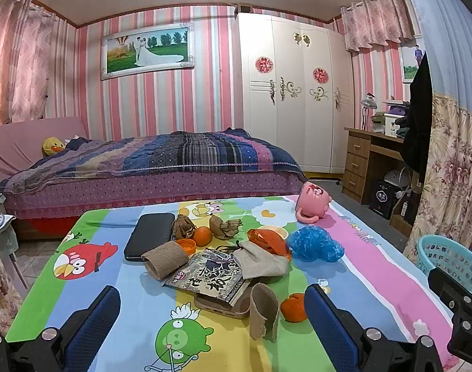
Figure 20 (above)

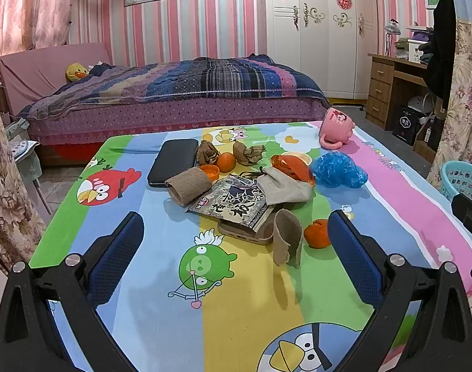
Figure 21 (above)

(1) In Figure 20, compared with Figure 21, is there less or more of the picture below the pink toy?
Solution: Less.
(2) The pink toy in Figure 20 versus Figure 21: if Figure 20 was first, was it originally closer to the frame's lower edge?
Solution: Yes.
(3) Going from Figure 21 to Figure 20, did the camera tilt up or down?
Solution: Up.
